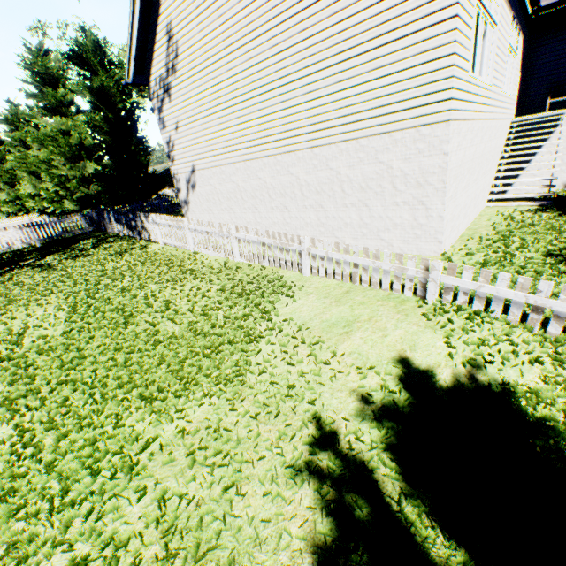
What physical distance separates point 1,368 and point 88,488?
3328 mm

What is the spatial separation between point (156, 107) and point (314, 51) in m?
7.24

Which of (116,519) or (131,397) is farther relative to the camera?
(131,397)

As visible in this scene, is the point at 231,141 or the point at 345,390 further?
the point at 231,141

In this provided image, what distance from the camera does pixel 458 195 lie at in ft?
21.6

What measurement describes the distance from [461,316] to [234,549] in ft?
12.5

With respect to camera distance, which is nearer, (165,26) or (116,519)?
(116,519)

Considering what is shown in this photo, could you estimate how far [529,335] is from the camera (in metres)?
3.64

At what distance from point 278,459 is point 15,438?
3018 millimetres

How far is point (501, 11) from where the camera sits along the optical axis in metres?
7.21

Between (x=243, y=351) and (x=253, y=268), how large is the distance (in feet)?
11.7

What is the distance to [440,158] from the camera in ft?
18.1

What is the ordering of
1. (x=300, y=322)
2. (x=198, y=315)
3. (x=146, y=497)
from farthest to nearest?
(x=198, y=315)
(x=300, y=322)
(x=146, y=497)

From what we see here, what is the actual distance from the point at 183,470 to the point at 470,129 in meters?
8.42

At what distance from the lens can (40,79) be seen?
72.2 feet

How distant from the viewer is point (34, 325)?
5816 mm

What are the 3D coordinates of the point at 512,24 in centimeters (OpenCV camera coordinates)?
(706, -796, 871)

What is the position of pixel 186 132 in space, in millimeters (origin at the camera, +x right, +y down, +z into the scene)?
(-3465, -5395, 10125)

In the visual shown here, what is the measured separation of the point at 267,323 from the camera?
4.69 m

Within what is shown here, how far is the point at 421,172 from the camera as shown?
5.81 m

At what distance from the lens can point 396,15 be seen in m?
5.10

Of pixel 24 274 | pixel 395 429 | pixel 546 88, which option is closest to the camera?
pixel 395 429

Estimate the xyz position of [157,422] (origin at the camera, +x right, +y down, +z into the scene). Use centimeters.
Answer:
(-138, 153, 312)
